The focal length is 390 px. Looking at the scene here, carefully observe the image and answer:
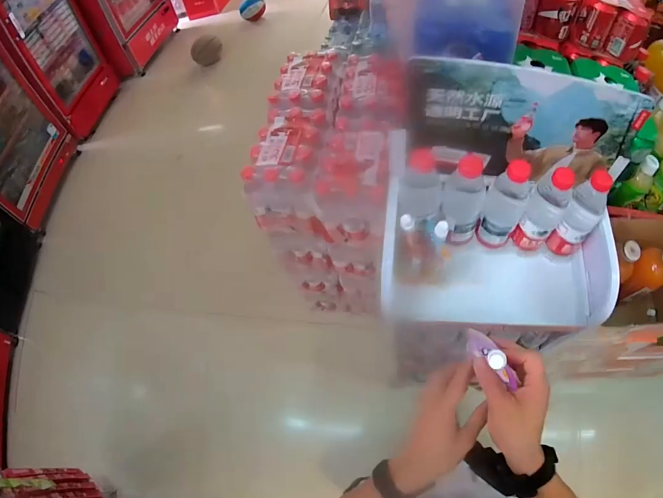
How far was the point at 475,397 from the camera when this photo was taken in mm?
379

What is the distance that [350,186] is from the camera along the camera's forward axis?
2.485ft

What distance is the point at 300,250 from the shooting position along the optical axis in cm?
113.8

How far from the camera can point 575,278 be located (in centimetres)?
58.9

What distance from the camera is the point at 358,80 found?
933mm

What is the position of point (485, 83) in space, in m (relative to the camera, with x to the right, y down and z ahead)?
(0.169, -0.198, 0.396)

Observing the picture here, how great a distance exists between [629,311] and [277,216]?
0.883 m

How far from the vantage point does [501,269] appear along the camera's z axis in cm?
63.6

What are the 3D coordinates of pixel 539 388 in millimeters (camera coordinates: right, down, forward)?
(216, 148, 345)

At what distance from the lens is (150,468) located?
4.904ft

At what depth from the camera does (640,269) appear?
57.3 cm

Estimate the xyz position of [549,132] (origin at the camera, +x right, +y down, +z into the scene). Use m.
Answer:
(0.278, -0.163, 0.435)

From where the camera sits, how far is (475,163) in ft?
1.547
